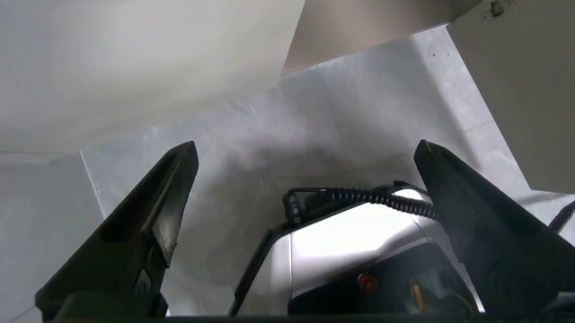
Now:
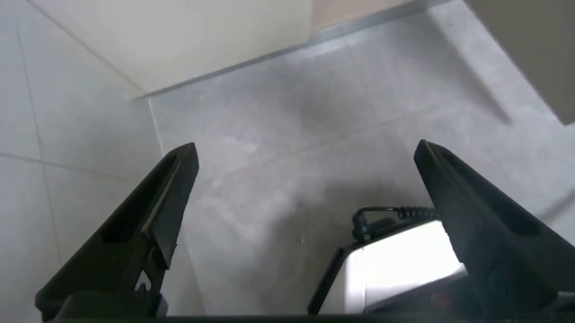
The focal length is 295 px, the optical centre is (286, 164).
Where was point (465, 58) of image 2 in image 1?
[444, 96]
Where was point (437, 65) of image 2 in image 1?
[414, 104]
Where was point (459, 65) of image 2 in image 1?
[436, 104]
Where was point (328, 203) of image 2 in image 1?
hidden
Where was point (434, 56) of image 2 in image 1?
[411, 92]
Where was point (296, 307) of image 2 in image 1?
out of view
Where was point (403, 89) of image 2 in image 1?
[376, 131]
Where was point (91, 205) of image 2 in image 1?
out of view
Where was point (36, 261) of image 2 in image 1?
out of view
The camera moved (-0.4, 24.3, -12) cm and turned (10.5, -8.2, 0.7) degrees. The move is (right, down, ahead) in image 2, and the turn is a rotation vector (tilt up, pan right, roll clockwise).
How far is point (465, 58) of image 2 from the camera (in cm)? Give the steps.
Match in image 1: (444, 96)
Lens distortion: small
Without the rotation = (444, 96) rotated by (-10.5, 8.2, -0.7) degrees = (497, 145)
Shift in y = 145 - 58 = 87 px
Pixels from centre = 145 - 164 = -19 px
Depth = (focal length * move down - pixels from centre * move ahead) / shift = (295 * 24.3 - (-19) * (-12)) / 87 = (7168.5 - 228) / 87 = 6940.5 / 87 = 79.8 cm
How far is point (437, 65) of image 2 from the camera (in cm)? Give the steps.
Match in image 1: (414, 104)
Lens distortion: small
Without the rotation = (414, 104) rotated by (-10.5, 8.2, -0.7) degrees = (464, 155)
Shift in y = 155 - 65 = 90 px
Pixels from centre = 155 - 164 = -9 px
Depth = (focal length * move down - pixels from centre * move ahead) / shift = (295 * 24.3 - (-9) * (-12)) / 90 = (7168.5 - 108) / 90 = 7060.5 / 90 = 78.5 cm
